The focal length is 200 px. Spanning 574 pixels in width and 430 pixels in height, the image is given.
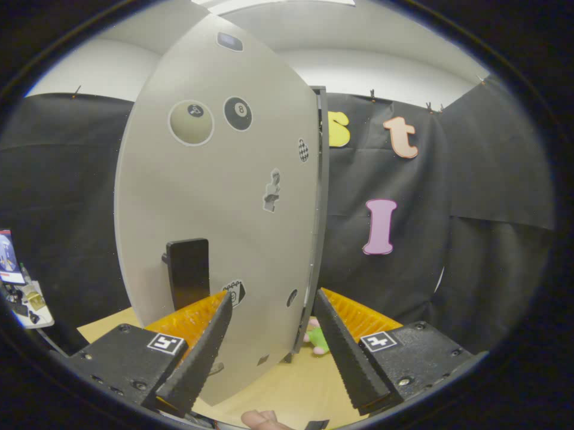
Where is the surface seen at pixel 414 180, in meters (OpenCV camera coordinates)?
(0.654, -0.208, 0.832)

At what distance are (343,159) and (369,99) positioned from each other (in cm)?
49.0

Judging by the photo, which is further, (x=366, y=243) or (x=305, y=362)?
(x=366, y=243)

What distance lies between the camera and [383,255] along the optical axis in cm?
89.0

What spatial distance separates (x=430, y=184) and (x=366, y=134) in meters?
0.45

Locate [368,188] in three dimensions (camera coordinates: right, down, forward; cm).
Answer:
(40.2, -15.1, 89.8)

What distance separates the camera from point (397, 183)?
859 millimetres

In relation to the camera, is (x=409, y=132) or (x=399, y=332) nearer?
(x=399, y=332)

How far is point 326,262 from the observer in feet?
3.13

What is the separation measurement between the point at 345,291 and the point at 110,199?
4.729 ft

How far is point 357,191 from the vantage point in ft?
2.98

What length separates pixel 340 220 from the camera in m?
0.94

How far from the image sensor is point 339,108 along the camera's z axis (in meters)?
0.90

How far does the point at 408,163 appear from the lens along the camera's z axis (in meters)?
0.83

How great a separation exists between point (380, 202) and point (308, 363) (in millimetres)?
854

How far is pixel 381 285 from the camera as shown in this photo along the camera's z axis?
0.90m

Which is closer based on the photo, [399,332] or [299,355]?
[399,332]

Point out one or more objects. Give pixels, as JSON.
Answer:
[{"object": "tall grey sticker-covered cabinet door", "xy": [218, 197]}]
